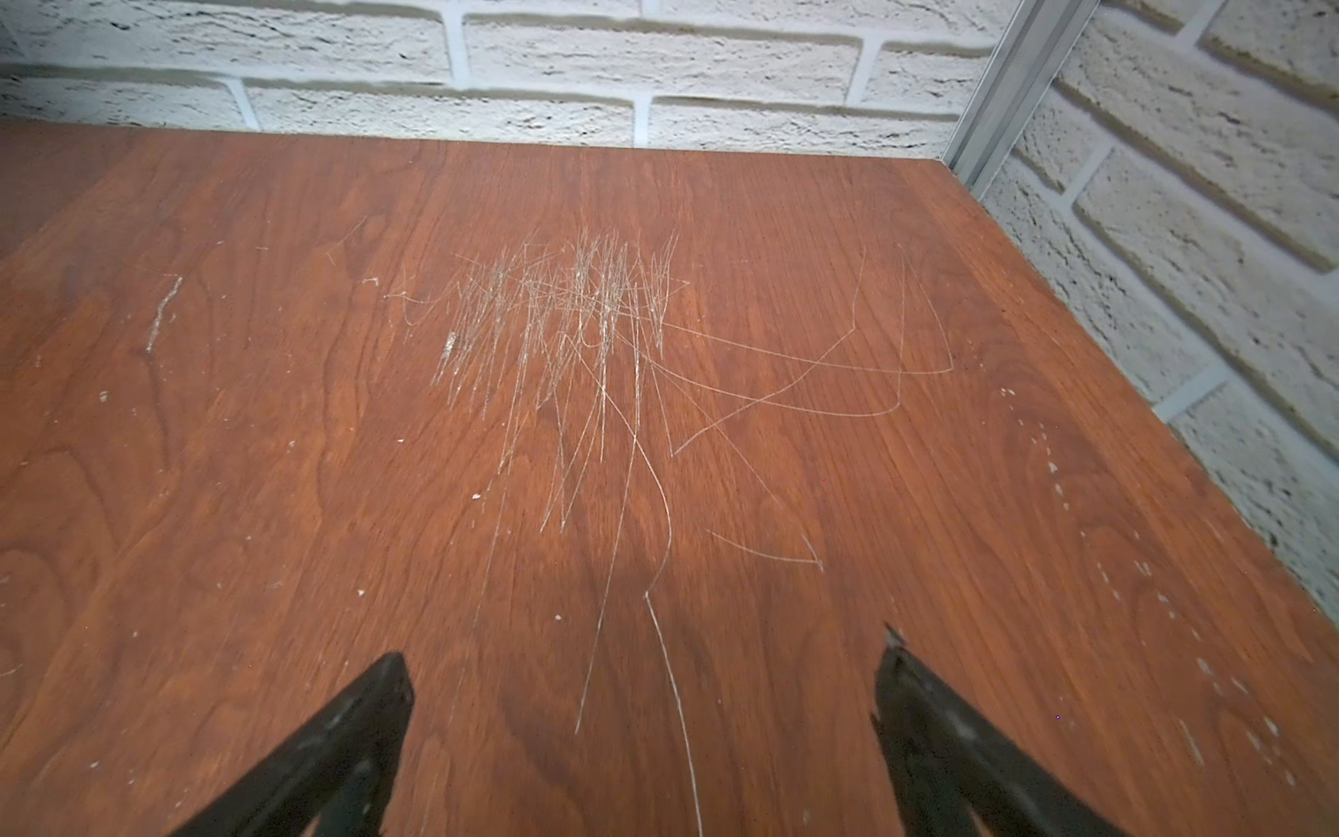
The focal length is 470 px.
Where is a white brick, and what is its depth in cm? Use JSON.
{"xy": [681, 62], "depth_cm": 38.0}
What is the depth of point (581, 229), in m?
0.328
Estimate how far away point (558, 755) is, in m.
0.145
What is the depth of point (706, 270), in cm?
30.5
